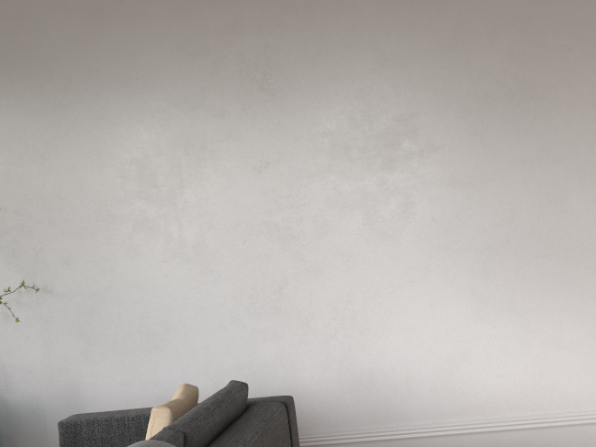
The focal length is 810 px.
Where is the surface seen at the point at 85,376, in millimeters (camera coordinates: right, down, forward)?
(-1405, 1016, 5343)

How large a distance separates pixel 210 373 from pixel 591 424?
237 centimetres

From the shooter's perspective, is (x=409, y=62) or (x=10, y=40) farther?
(x=10, y=40)

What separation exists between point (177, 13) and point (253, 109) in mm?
805

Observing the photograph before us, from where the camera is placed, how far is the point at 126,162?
534 centimetres

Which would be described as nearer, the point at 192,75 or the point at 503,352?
the point at 503,352

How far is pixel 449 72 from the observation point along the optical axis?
5.04 meters

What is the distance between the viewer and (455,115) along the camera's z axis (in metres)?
5.03

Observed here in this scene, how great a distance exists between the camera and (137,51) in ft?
17.6

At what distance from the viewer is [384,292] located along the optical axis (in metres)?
5.06

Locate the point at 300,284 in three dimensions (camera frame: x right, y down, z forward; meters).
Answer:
(0.02, 0.39, 5.15)

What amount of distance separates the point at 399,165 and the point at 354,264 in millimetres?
674

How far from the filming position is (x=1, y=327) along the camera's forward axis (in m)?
5.44

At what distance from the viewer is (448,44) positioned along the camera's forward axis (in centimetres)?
505

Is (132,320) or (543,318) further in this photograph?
(132,320)

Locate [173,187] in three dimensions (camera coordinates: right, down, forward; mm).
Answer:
(-810, -231, 5288)

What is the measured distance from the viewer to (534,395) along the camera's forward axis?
4908 millimetres

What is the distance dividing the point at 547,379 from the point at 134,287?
8.74ft

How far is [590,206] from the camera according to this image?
193 inches

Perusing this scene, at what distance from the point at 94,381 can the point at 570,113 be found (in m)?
3.46

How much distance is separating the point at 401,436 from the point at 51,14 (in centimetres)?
356
